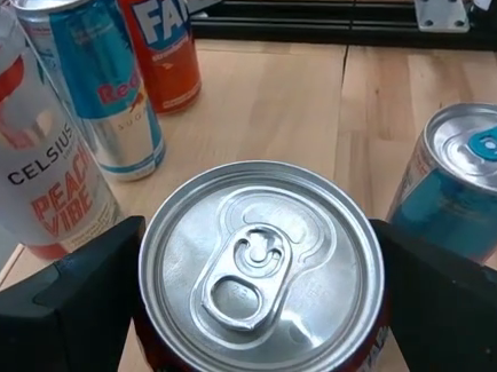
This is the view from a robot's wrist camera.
[request] Counting pixel columns from the left edge, does the red Coca-Cola can at pixel column 262, row 264 sit in a lower-numbered column than the blue can at pixel column 487, row 166?
[reply] yes
[request] Suppose the lens is sharp at the distance of the blue can at pixel column 487, row 166. Is the red Coca-Cola can at pixel column 262, row 264 blurry from being in front of the focus or behind the focus?
[reply] in front of the focus
[request] Which way would you flick the blue can at pixel column 487, row 166, right or left from the camera's view, to shrink its gap to the red Coca-Cola can at pixel column 262, row 264?
[reply] left
[request] A robot must accept the correct claim about distance to the camera. Which does it accept: the blue can at pixel column 487, row 166 is nearer or the red Coca-Cola can at pixel column 262, row 264 is nearer?
[reply] the red Coca-Cola can is nearer
[request] Which of the red Coca-Cola can at pixel column 262, row 264 or the blue can at pixel column 487, row 166 sits with a smaller gap to the image's upper border?
[reply] the blue can
